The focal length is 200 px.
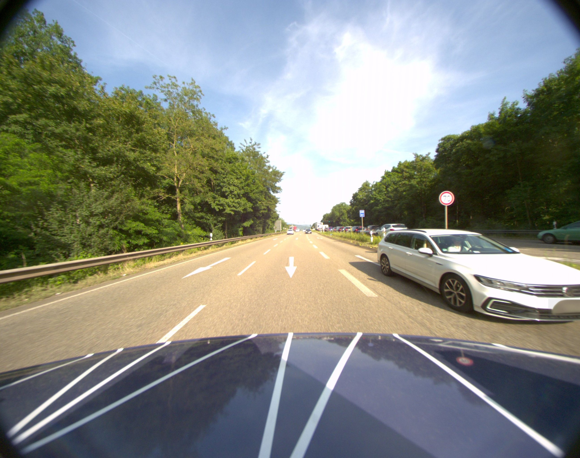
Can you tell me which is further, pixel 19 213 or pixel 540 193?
pixel 540 193

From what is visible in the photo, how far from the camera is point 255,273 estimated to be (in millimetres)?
7871

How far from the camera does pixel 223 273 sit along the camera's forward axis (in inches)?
317

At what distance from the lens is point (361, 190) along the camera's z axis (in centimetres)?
6647

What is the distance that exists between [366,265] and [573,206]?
2048 centimetres

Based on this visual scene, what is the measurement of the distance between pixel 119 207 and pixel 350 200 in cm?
7207

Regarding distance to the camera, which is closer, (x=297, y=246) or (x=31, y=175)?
(x=31, y=175)

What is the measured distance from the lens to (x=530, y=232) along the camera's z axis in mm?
16671

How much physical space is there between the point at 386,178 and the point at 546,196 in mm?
36232

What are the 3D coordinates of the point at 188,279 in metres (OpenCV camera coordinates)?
(-3.64, 1.69, 7.20)

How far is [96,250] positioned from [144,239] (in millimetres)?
13336

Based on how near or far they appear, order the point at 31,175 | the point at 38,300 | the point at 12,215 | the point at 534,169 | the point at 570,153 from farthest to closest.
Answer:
the point at 534,169 → the point at 570,153 → the point at 31,175 → the point at 12,215 → the point at 38,300

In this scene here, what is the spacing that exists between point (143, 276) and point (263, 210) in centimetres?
3024

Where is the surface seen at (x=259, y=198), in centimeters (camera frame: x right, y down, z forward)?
(-475, -493, 3077)

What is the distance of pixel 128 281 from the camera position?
23.3ft

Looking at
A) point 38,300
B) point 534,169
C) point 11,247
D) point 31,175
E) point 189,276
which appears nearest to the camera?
point 38,300

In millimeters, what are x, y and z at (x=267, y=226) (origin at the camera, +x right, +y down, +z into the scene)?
(-6480, -1384, 56727)

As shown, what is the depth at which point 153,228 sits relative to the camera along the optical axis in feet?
71.3

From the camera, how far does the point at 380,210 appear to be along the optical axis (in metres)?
49.4

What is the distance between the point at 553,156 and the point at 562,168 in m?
1.54

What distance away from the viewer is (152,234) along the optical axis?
2264 centimetres

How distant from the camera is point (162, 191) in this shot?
17.6 m
